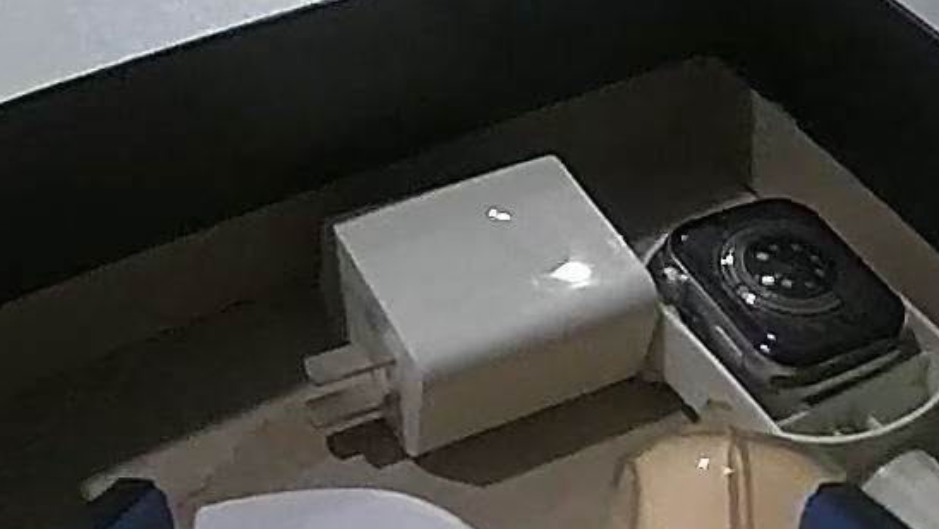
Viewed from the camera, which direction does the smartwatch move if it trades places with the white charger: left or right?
Left
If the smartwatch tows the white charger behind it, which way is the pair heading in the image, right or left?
Right
